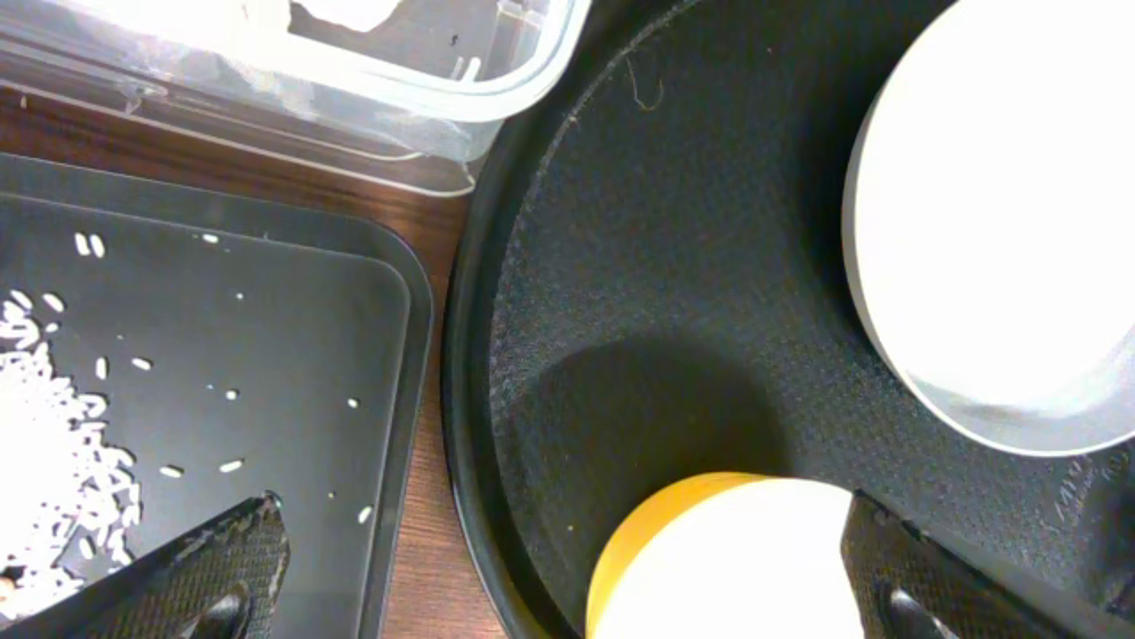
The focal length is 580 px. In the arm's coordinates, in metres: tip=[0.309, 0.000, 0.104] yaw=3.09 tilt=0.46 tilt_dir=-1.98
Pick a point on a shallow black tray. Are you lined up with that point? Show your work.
Shallow black tray: at (281, 313)
Where the gripper would land: (513, 406)
Error right in the image ≈ -0.077 m
Error up in the image ≈ 0.033 m
Image right, in the arm's axes = (cos(yaw), sin(yaw)) = (cos(3.09), sin(3.09)) = (-0.999, 0.052)
Image up, in the arm's axes = (-sin(yaw), cos(yaw)) = (-0.052, -0.999)
Move = error right · image right + error up · image up = -0.077 · (-0.999, 0.052) + 0.033 · (-0.052, -0.999) = (0.075, -0.037) m
New position = tip + move = (0.309, 0.000) + (0.075, -0.037) = (0.384, -0.037) m
Distance to move = √(0.075² + (-0.037)²) = 0.084 m
Lined up (within 0.02 m)? 0.084 ≥ 0.02, so no
